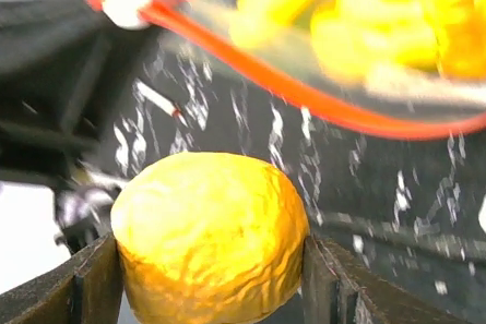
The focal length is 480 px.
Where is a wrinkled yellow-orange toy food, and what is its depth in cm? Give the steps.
Pixel: (211, 242)
Edges: (122, 260), (307, 219)
Apparent span = √((307 - 122)² + (260 - 219)²) = 189 px
Physical span ≈ 5.3 cm
Depth = focal length × physical span / apparent span = 480 × 5.3 / 189 = 13.5 cm
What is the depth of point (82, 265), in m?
0.11
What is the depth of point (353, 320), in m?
0.09
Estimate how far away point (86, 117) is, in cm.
21.9
